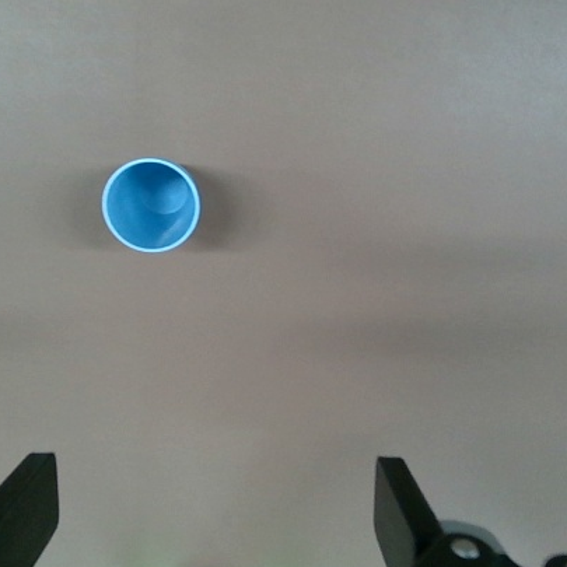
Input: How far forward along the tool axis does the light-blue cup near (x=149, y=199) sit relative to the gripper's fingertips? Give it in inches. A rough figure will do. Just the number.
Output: 16
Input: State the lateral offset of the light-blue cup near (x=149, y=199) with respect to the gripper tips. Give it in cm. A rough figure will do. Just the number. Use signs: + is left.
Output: +9
